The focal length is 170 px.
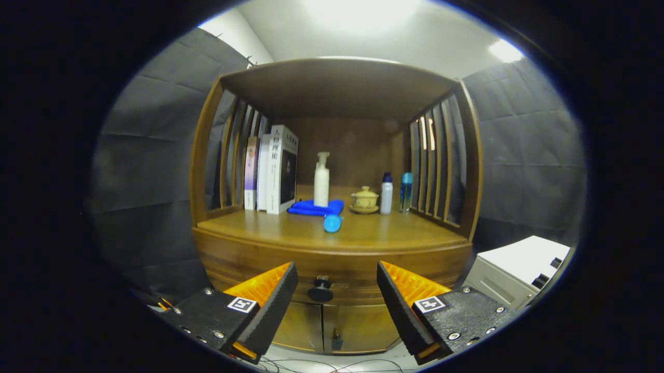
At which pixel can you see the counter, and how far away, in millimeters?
(363, 235), 292 millimeters

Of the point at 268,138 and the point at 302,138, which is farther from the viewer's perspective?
the point at 302,138

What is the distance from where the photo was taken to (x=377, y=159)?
585 mm

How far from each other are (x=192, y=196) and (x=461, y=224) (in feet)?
1.764

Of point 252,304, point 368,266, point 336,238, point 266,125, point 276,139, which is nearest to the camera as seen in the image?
point 252,304

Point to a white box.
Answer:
[519, 272]

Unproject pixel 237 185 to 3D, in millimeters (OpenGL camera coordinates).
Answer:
(-276, 26, -419)

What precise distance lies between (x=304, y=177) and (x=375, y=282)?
46.4 centimetres

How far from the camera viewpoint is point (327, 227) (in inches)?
12.02

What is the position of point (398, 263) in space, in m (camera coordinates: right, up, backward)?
(0.097, -0.126, -0.231)

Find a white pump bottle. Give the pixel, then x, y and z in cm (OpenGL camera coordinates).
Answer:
(321, 181), at (-4.1, 3.9, -48.8)

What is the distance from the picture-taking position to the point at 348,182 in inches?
23.53

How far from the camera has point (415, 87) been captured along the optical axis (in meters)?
0.293

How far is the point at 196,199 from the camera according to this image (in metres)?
0.256

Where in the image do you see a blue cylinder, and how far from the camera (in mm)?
[333,223], 306 mm

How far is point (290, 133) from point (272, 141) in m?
0.080

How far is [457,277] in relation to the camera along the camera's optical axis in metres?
0.231

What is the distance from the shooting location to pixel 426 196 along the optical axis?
447 millimetres

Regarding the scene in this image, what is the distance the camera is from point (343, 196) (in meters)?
0.604

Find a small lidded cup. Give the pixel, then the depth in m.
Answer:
(365, 199), 0.475 m

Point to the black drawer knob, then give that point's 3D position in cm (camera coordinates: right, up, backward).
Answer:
(320, 290), at (-2.0, -14.9, -19.2)

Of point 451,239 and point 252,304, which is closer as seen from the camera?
point 252,304

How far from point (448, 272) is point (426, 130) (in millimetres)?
443
